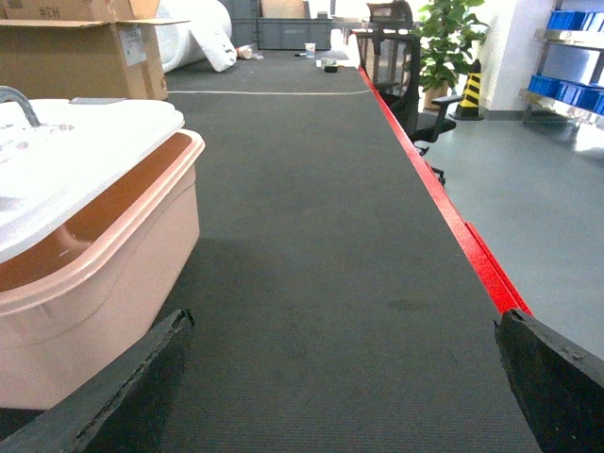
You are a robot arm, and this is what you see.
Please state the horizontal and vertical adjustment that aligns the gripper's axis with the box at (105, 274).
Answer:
left by 15.5 cm, down by 8.9 cm
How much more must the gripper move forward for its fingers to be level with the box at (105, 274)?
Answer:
approx. 14.0 cm
